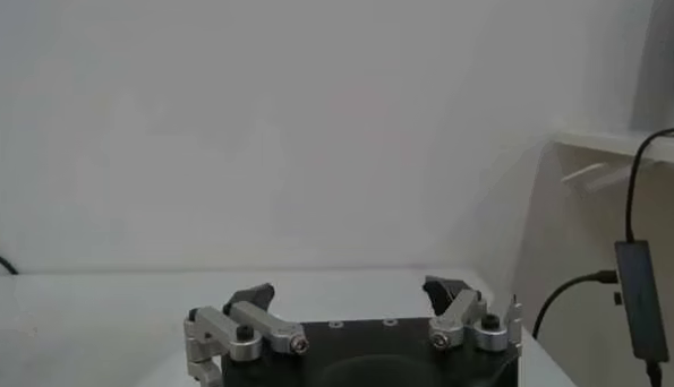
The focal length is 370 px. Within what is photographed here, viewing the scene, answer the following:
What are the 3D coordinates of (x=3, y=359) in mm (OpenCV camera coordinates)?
(-353, 176, 382)

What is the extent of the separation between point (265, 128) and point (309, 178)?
9.5cm

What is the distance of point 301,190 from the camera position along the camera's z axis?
1.826ft

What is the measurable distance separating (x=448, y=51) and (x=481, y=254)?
309 millimetres

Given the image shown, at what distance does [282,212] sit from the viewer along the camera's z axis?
0.565 m

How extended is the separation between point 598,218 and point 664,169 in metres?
0.110

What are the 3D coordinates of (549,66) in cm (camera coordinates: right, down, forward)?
(28.9, -17.3, 51.2)

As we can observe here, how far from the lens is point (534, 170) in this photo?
1.814 ft

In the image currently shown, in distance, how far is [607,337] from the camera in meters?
0.541

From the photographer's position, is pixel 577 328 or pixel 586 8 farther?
pixel 577 328

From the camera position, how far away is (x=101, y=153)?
53.4 centimetres

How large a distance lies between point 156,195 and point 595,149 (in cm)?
60.7

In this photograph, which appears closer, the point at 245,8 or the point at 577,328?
the point at 245,8

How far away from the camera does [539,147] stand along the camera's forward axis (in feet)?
1.783

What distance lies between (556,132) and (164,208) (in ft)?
1.915

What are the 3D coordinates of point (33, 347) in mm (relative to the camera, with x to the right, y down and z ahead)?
(-336, 171, 399)

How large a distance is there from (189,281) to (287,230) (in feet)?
0.542

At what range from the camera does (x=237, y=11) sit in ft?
1.590

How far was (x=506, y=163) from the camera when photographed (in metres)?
0.549

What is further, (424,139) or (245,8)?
(424,139)

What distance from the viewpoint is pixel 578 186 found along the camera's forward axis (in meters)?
0.524
